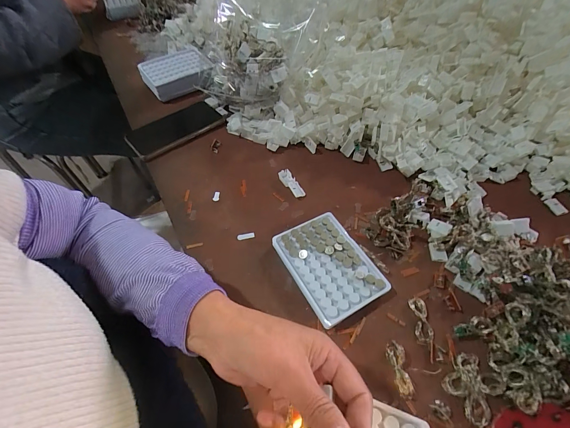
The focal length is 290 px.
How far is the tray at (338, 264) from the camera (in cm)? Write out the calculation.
Opposite edges: (302, 222), (359, 309)
True size ≈ 13.3 cm
Apparent size = √((359 − 302)² + (309 − 222)²) = 104 px
Depth = focal length × true size / apparent size = 290 × 13.3 / 104 = 37.1 cm
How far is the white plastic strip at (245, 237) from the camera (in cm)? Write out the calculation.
Opposite edges: (236, 238), (254, 234)
True size ≈ 2.6 cm
Apparent size = √((254 − 236)² + (238 − 234)²) = 18 px
Depth = focal length × true size / apparent size = 290 × 2.6 / 18 = 41.9 cm
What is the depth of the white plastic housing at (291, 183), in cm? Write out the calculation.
Opposite edges: (280, 170), (302, 197)
True size ≈ 5.5 cm
Apparent size = √((302 − 280)² + (197 − 170)²) = 35 px
Depth = focal length × true size / apparent size = 290 × 5.5 / 35 = 45.6 cm
